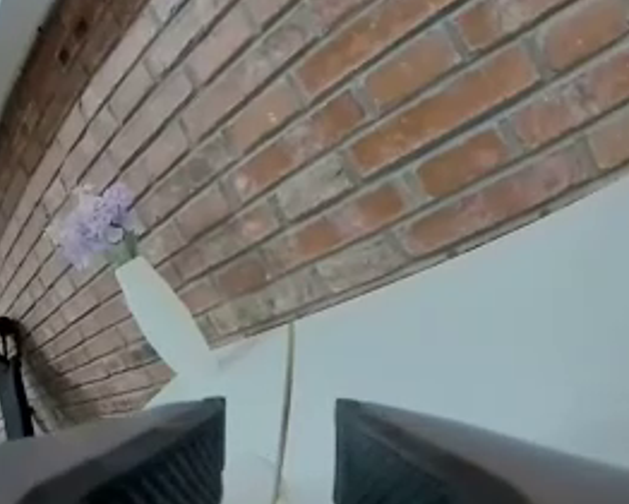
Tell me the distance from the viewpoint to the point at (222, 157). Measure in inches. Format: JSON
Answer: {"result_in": 20.1}
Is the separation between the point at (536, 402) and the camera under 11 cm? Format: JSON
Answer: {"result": false}
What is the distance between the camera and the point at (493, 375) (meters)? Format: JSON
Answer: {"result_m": 0.257}
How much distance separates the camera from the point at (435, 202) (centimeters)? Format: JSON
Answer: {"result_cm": 43.2}
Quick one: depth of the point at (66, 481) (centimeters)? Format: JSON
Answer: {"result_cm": 5.3}
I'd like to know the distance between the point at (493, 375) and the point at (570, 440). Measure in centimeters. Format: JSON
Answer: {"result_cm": 8.5}
